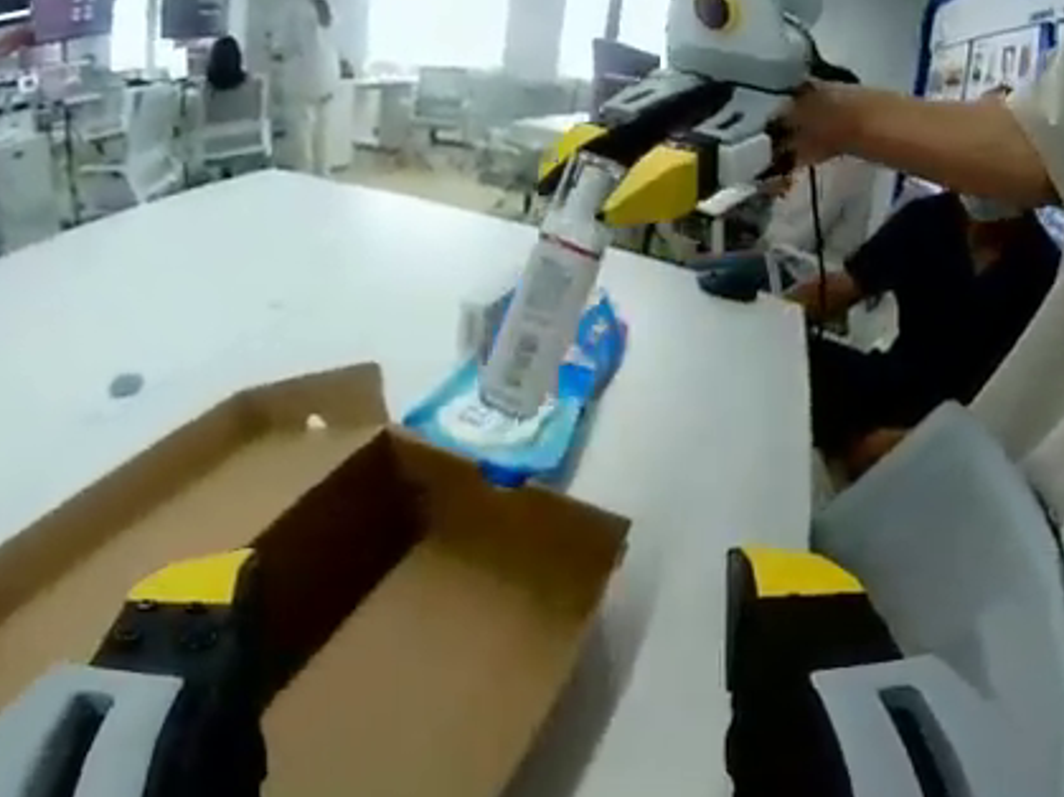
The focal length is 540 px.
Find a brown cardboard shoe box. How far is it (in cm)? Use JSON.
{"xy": [430, 592], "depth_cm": 30.3}
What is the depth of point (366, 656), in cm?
25.5
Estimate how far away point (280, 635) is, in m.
0.240
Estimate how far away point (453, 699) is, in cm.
23.7
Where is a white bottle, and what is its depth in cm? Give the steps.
Position in the image: (559, 275)
Edges: (506, 412), (603, 162)
Span in the image = √((603 − 506)² + (412 − 162)²) = 268 px
Actual span ≈ 11.6 cm
Depth = focal length × actual span / span in the image = 540 × 11.6 / 268 = 23.4 cm
